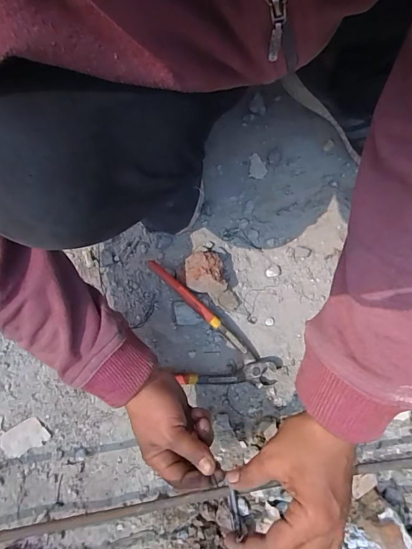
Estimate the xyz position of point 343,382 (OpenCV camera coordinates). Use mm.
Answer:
(100, 79, 266)

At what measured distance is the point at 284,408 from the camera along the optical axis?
18.66 inches

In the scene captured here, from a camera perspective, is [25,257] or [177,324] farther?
[177,324]

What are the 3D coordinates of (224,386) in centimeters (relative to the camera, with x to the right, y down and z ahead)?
(2.5, 14.6, 47.6)

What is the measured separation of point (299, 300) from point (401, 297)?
27.6cm

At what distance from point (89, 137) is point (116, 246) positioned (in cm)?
34.7

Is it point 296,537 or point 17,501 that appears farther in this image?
point 17,501

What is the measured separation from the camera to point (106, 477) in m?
0.44

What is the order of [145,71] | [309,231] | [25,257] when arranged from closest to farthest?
[145,71] < [25,257] < [309,231]

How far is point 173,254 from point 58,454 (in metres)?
0.29

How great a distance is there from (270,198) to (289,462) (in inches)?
14.96

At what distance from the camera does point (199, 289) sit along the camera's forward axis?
48.7 centimetres

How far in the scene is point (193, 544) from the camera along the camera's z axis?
1.387ft

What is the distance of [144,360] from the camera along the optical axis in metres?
0.35

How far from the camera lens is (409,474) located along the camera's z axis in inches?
18.19

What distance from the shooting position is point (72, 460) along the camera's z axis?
44.3cm

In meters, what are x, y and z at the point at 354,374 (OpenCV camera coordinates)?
(0.104, 0.070, 0.257)

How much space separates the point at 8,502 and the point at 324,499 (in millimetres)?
380

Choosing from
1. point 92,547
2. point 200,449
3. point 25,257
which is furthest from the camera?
point 92,547

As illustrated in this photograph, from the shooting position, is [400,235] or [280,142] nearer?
[400,235]

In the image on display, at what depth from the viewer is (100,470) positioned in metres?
0.44

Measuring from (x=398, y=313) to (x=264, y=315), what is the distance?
10.52 inches

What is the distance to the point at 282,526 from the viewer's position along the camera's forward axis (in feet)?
0.86
